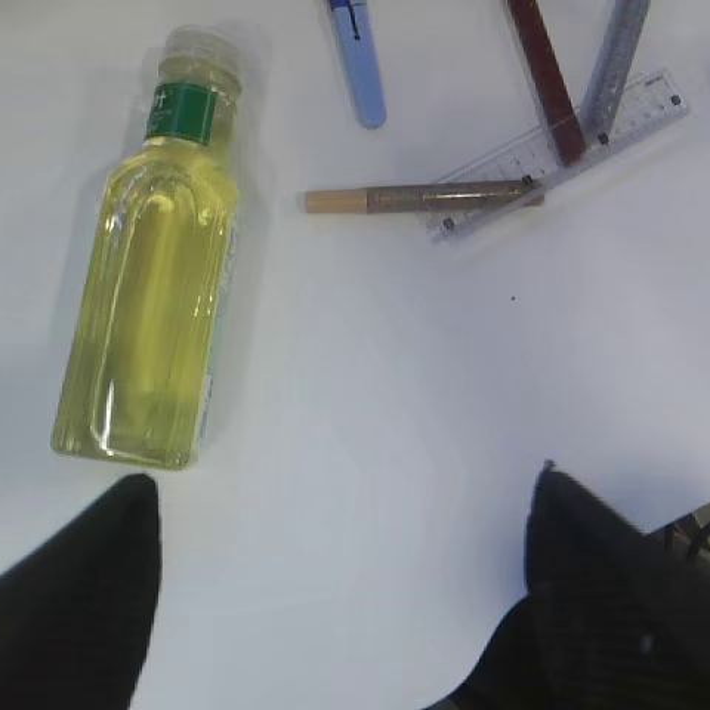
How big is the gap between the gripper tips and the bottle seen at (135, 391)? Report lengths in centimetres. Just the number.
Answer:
20.4
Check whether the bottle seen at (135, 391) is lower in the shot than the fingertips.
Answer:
no
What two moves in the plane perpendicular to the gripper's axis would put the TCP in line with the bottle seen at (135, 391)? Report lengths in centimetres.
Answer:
8.6 to the left and 6.0 down
